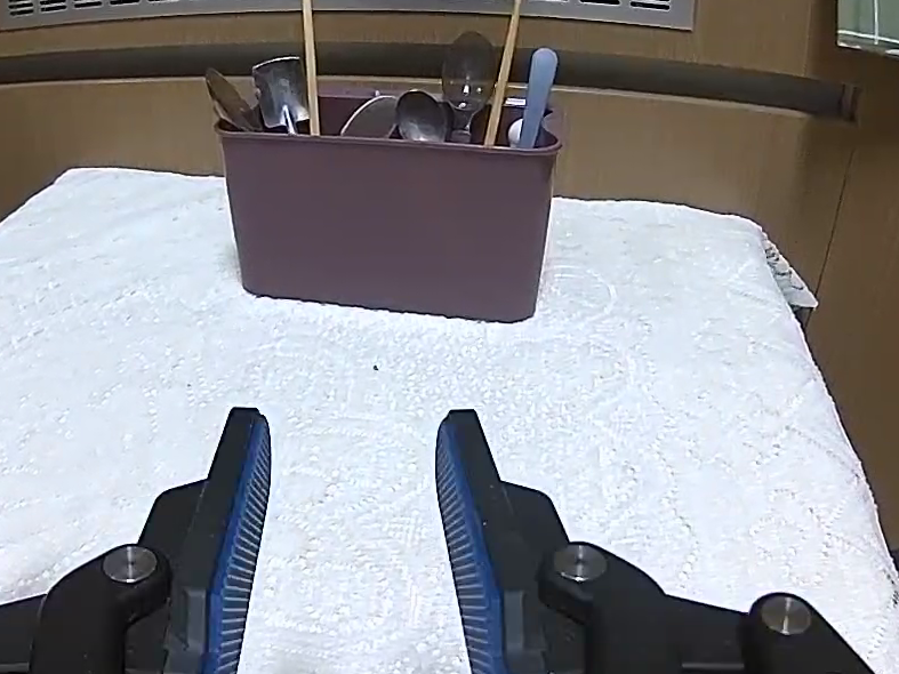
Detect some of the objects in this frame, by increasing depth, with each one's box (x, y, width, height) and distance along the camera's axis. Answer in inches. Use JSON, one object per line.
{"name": "purple plastic bin", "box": [218, 89, 344, 233], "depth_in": 14.9}
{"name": "blue handled utensil", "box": [515, 47, 42, 102], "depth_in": 14.9}
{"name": "metal spoon", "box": [442, 31, 54, 112], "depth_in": 15.7}
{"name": "metal spoon", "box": [395, 89, 55, 53], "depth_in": 16.1}
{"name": "metal spoon", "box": [340, 94, 58, 45], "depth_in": 16.5}

